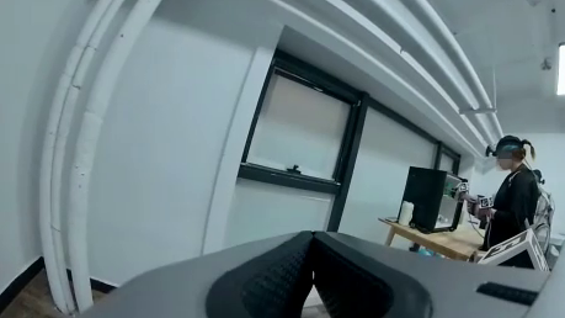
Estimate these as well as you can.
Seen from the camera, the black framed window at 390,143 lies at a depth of 190.8 cm.
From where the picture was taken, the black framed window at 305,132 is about 144.4 cm away.
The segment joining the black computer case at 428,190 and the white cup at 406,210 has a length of 23.5 cm.
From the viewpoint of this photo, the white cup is 131.1 cm away.
